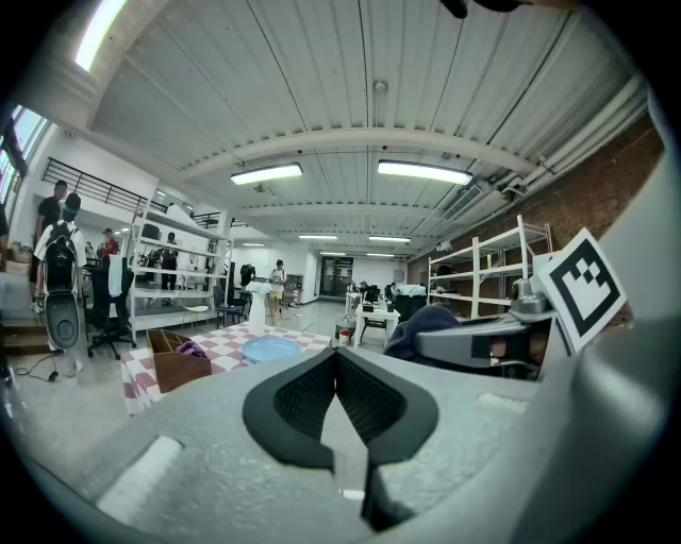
> Tell me: the spot at pixel column 353, row 322 or the plate at column 270, row 347, which is nearer the camera?
The plate at column 270, row 347 sits closer.
> Tell me: the spot at pixel column 196, row 219 or the spot at pixel column 214, row 166, which is nearer the camera?
The spot at pixel column 214, row 166 sits closer.
> Tell me: the spot at pixel column 209, row 339 or the spot at pixel column 446, row 231, which is nearer the camera?
The spot at pixel column 209, row 339 sits closer.
> Tell me: the spot at pixel column 222, row 299 or the spot at pixel column 331, row 298, which is nearer the camera?
The spot at pixel column 222, row 299 sits closer.
> Give an estimate of the distance between the spot at pixel column 331, row 298 and the plate at column 270, row 347.
It comes to 4.60 m.
> how far the spot at pixel column 353, row 322 from the spot at pixel column 209, row 339
That's roughly 2.64 m.
> So how far is the spot at pixel column 196, row 219 from the spot at pixel column 214, row 166?
Around 3.10 m, point to point.
